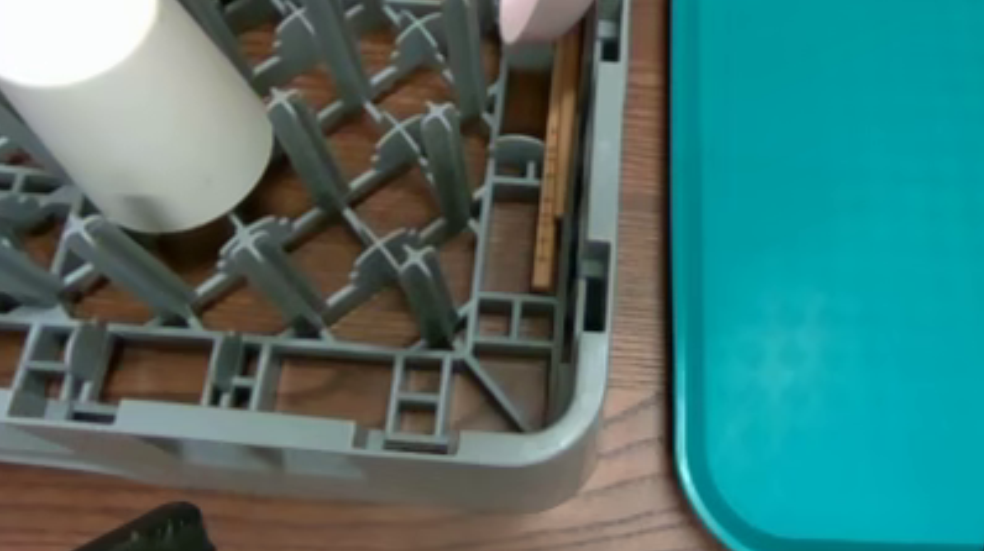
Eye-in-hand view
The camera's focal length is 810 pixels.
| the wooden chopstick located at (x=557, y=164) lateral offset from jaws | Left: 0.7 in. |
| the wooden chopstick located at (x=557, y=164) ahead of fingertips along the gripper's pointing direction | 9.7 in. |
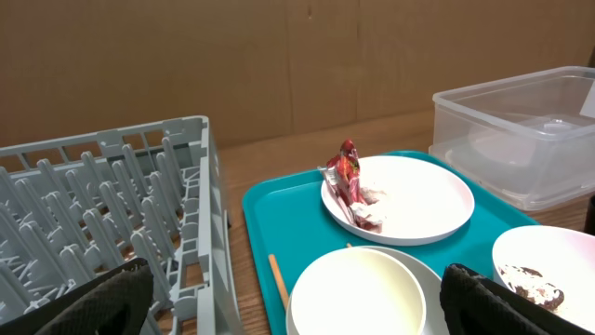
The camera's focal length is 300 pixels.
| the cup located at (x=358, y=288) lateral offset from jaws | Right: 1.5 in. |
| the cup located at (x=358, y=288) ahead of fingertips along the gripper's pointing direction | 2.6 in. |
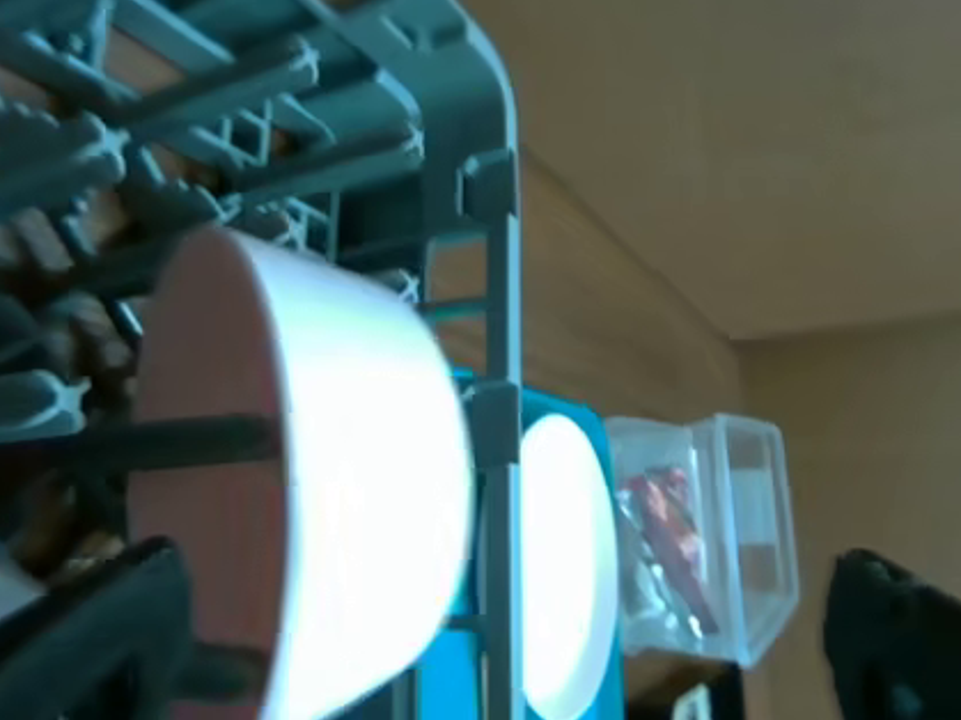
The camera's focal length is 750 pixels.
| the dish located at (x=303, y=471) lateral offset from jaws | Left: 1.4 in. |
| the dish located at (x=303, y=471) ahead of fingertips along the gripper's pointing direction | 1.4 in. |
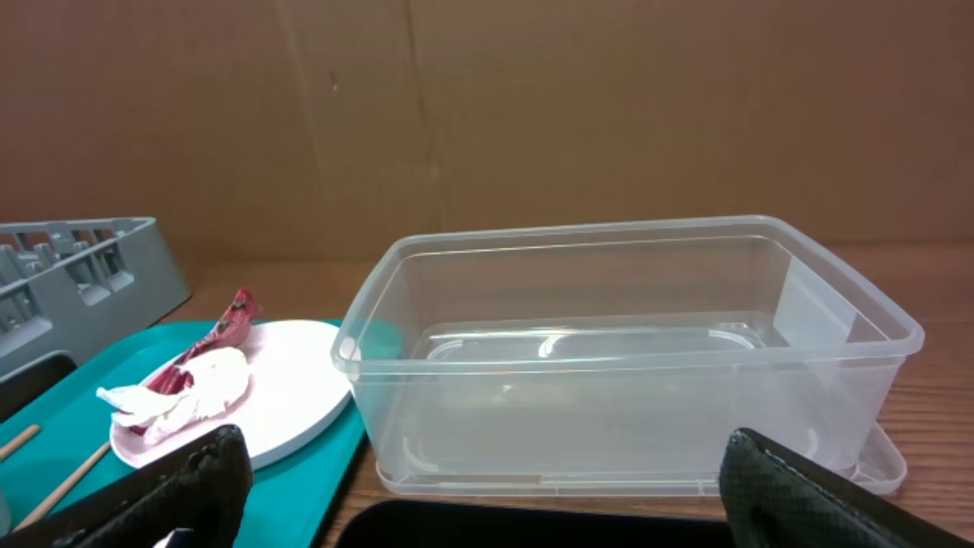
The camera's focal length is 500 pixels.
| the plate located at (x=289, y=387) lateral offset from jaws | Left: 6.5 in. |
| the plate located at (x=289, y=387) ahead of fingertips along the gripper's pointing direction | 10.5 in. |
